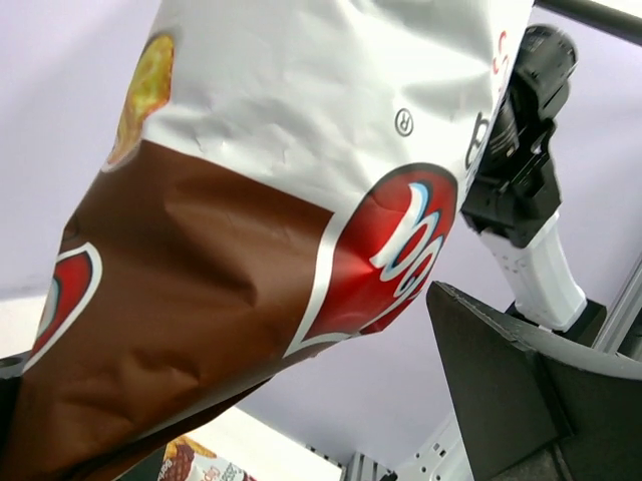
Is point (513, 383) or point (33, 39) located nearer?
point (513, 383)

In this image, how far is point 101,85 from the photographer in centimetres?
73.7

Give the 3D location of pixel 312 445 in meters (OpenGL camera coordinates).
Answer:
(-0.021, -0.417, -0.805)

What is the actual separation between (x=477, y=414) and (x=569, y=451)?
0.038 meters

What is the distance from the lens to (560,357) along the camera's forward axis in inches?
3.11

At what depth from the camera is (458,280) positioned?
0.762m

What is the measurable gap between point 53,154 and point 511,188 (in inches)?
30.23

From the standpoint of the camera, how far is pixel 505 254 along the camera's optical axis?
393mm

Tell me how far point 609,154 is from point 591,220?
127 millimetres

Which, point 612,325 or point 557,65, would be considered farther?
point 612,325

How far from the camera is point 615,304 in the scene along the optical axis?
0.715 meters

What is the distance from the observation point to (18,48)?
57.8 cm

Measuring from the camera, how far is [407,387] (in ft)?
2.560

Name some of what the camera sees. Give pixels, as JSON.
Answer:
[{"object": "bag", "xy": [251, 200]}]

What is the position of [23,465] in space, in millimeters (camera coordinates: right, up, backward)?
(-50, -37, -65)

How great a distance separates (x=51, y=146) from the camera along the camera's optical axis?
700 mm

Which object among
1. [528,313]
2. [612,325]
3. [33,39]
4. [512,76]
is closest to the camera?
[512,76]

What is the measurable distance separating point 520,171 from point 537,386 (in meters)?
0.277
